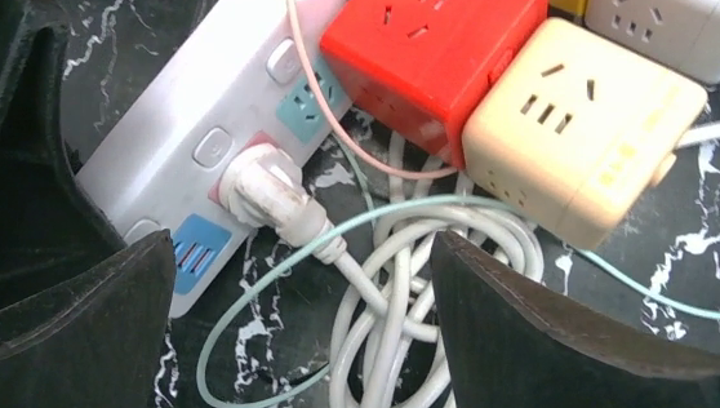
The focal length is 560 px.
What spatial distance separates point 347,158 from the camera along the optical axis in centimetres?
27.4

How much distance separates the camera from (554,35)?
0.186 metres

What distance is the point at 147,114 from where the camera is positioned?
0.615 feet

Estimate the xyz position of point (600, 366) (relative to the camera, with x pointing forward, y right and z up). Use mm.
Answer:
(68, 28, -19)

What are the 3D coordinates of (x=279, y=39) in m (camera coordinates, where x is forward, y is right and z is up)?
(0.191, -0.028, 0.058)

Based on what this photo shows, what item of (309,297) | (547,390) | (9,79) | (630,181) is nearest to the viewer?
(547,390)

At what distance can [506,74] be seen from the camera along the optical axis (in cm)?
18.7

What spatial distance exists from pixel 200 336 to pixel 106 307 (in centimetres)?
18.9

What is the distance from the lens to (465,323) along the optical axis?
4.74 inches

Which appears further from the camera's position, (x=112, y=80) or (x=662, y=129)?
(x=112, y=80)

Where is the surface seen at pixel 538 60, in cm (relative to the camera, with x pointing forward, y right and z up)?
(18.5, 5.8, 4.7)

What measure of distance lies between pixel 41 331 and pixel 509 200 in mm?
164

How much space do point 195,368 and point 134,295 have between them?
0.177 metres

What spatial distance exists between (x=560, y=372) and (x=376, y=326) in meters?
0.174

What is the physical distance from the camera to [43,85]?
0.390ft

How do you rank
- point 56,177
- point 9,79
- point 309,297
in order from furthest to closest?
point 309,297 > point 56,177 > point 9,79

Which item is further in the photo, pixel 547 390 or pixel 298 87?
pixel 298 87

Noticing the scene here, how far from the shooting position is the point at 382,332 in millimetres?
239

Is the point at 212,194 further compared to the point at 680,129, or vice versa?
the point at 212,194

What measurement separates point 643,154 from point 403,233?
0.102 m

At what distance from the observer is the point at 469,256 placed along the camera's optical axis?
12.4 centimetres

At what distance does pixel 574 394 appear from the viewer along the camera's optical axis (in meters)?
0.073

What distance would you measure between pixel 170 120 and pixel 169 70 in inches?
0.79
